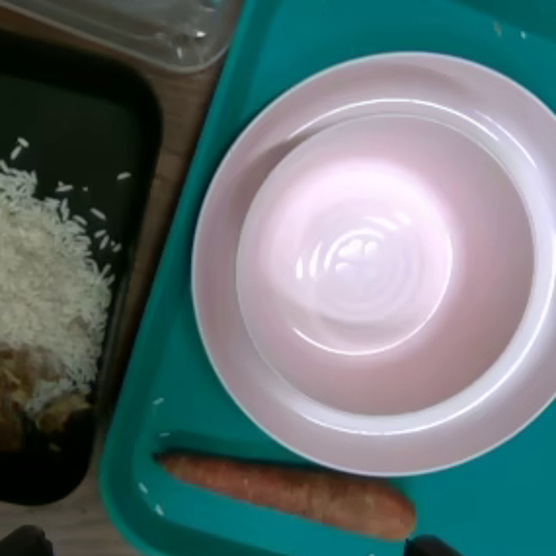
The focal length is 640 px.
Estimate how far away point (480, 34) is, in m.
0.28
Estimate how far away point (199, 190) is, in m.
0.28
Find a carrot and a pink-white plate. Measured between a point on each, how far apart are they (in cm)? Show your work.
Carrot: at (356, 504), depth ≈ 29.3 cm
Pink-white plate: at (426, 346), depth ≈ 29.4 cm
Offset in the image plane ≈ 8.0 cm
Depth offset = 29.4 − 29.3 = 0.1 cm
Straight-line distance = √(offset in the image plane² + depth offset²) = √(8.0² + 0.1²) = 8.0 cm
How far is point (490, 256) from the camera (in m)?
0.28
